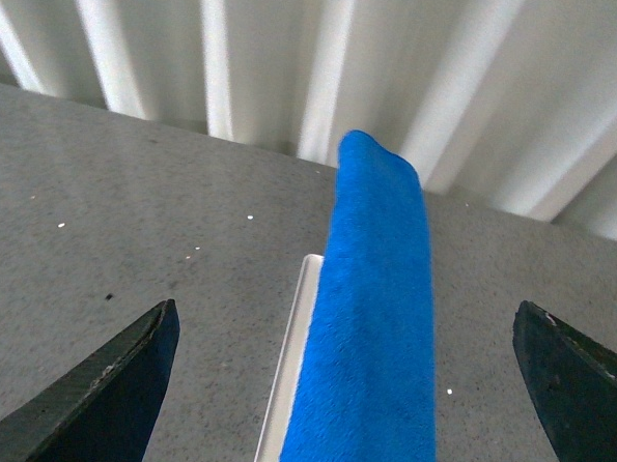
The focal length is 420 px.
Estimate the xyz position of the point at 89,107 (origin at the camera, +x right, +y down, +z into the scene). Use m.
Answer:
(-0.331, -0.188, 0.618)

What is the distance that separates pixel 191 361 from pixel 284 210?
0.225 m

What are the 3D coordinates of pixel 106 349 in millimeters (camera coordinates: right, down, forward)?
(-39, 23, 78)

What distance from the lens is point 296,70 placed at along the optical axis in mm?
546

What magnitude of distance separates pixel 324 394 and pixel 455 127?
0.384 m

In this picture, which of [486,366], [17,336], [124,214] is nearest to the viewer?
[17,336]

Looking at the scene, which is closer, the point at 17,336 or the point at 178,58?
the point at 17,336

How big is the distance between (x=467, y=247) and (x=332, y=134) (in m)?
0.234

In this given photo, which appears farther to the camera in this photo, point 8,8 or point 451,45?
point 8,8

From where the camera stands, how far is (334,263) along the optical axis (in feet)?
1.021

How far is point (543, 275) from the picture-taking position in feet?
1.764

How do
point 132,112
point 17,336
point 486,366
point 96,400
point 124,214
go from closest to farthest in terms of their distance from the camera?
point 96,400, point 17,336, point 486,366, point 124,214, point 132,112

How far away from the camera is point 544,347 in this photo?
0.087m

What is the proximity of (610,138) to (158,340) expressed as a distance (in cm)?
56.7

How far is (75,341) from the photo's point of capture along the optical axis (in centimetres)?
39.1

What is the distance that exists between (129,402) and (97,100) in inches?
27.18

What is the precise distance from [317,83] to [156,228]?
0.880 ft

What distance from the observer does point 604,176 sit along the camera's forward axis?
57.5 cm

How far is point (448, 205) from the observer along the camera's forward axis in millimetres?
597

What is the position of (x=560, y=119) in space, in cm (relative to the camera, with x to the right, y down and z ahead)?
(30.9, -13.7, 50.7)

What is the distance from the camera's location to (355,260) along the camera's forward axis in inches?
12.20

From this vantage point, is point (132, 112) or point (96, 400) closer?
point (96, 400)

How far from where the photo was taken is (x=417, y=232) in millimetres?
378
